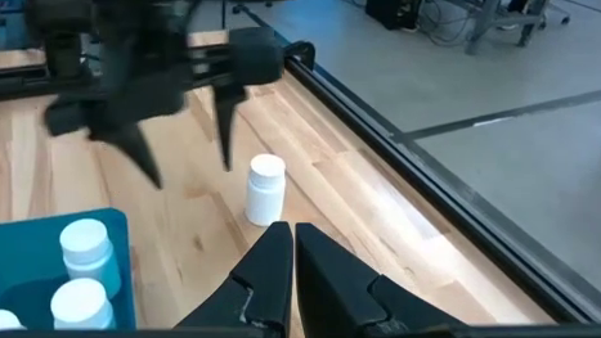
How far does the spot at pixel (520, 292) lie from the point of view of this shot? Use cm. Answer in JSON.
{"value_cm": 42.7}
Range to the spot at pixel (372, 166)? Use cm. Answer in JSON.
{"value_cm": 56.5}
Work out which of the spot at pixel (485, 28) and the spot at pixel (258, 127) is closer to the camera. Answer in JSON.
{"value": "spot at pixel (258, 127)"}
